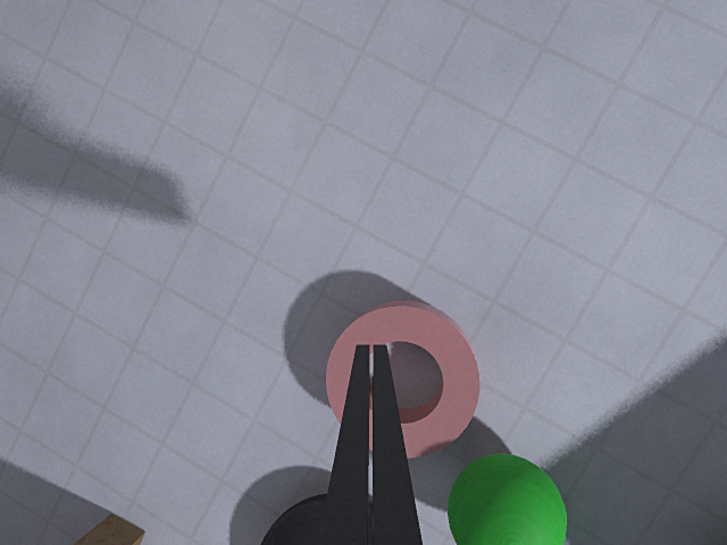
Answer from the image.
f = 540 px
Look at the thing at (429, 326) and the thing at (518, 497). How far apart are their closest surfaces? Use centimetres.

1.1

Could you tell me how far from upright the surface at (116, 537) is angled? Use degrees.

0

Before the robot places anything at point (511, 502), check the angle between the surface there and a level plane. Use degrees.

36

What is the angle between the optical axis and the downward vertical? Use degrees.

9

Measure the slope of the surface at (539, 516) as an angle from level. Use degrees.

36

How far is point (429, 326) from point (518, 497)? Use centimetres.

6.6

